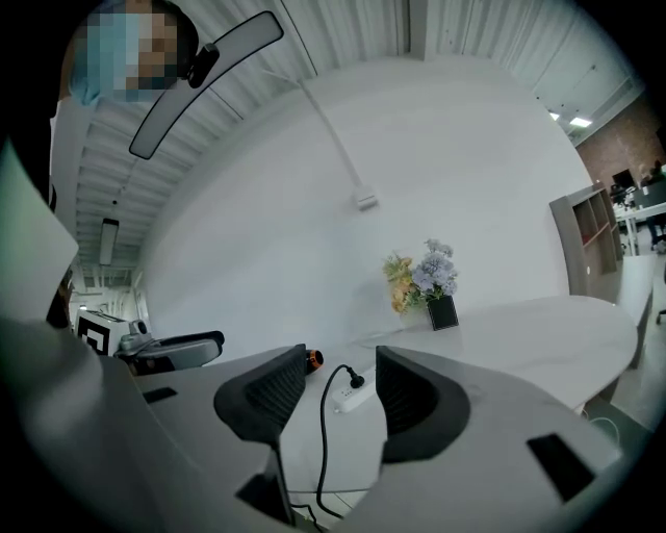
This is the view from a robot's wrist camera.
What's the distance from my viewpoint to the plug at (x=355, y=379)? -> 32.9 cm
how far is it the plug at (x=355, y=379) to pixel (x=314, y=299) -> 44.1 cm
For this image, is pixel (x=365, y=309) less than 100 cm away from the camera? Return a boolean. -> true
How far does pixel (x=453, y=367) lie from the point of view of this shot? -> 6.0 cm
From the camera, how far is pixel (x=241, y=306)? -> 85.0 cm
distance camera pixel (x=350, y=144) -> 70.3 cm
